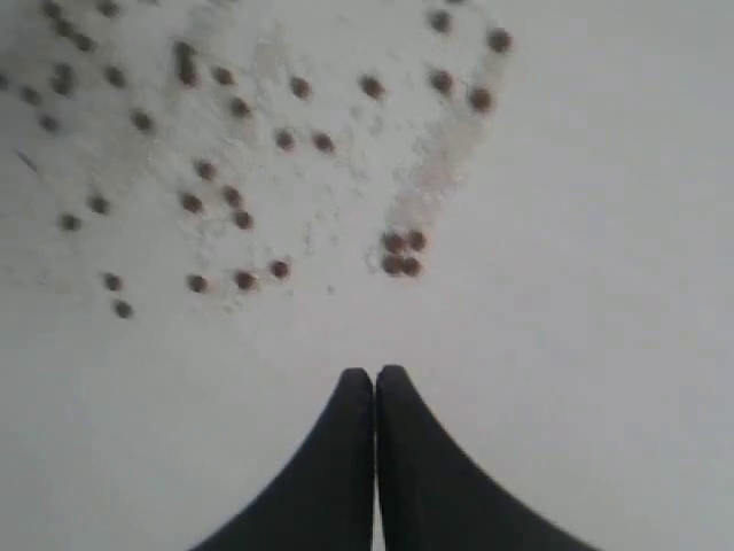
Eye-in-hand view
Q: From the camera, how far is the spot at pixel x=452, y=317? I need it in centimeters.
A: The spot at pixel x=452, y=317 appears at a camera distance of 24.8 cm.
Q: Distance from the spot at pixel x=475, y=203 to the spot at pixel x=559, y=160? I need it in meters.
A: The Euclidean distance from the spot at pixel x=559, y=160 to the spot at pixel x=475, y=203 measures 0.038 m.
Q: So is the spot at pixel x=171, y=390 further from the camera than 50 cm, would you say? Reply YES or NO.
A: NO
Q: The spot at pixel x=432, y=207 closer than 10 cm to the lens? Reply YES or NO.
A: NO
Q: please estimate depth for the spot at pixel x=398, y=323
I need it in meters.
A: From where the picture was taken, the spot at pixel x=398, y=323 is about 0.254 m away.
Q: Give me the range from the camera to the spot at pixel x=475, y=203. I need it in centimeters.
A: In this image, the depth of the spot at pixel x=475, y=203 is roughly 24.4 cm.
